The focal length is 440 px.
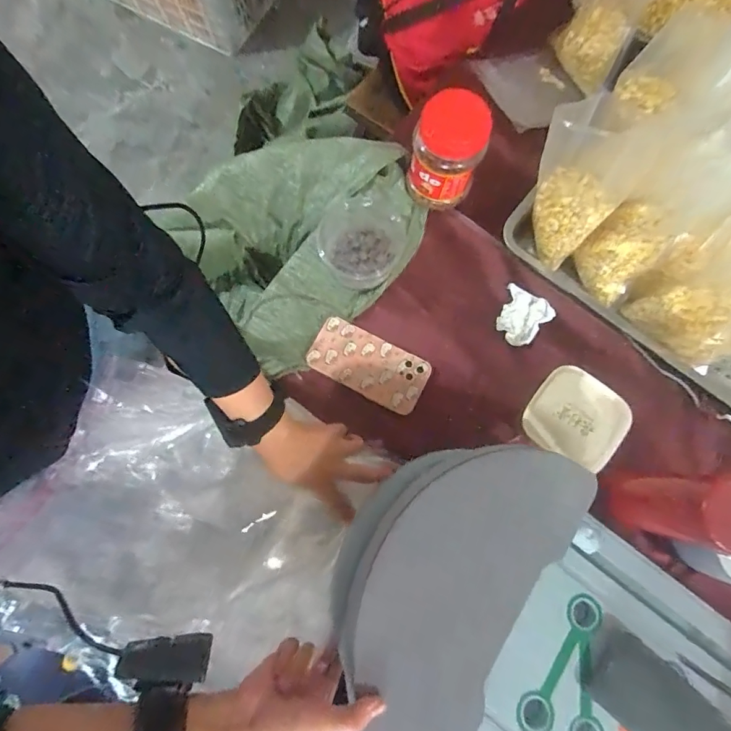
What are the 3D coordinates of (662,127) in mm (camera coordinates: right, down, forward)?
(373, -299, 555)

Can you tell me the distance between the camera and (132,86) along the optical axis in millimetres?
1352

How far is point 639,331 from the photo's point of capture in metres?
0.57

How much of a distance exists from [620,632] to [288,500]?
38.7 centimetres

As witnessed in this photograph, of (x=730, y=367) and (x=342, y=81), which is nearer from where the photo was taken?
(x=730, y=367)

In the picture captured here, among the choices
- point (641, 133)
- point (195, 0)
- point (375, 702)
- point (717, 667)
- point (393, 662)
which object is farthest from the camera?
point (195, 0)

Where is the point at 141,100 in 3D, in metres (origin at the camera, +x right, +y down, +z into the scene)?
(-0.686, -0.813, 1.353)

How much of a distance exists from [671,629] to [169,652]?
50.3 cm

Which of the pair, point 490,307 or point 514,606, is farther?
point 490,307

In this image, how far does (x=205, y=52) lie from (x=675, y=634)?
1753mm

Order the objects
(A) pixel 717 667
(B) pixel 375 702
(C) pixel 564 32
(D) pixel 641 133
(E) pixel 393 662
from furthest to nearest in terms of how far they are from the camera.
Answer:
(C) pixel 564 32 > (D) pixel 641 133 > (A) pixel 717 667 > (E) pixel 393 662 > (B) pixel 375 702

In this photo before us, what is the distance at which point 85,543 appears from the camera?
493 mm

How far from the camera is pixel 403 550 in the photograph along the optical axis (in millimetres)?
473

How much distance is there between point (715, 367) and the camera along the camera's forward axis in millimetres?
602

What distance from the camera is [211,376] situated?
0.43m

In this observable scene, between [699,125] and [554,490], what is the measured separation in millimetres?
461

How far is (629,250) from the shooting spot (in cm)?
54.0

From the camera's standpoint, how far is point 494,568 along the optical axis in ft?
1.46

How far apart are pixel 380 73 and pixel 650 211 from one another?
0.54 m

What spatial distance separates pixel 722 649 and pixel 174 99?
1.72 metres

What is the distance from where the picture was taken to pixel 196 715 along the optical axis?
34.8cm

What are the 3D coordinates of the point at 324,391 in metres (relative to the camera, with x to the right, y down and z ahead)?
(-0.055, 0.035, 0.600)

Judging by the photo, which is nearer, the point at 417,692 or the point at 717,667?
the point at 417,692
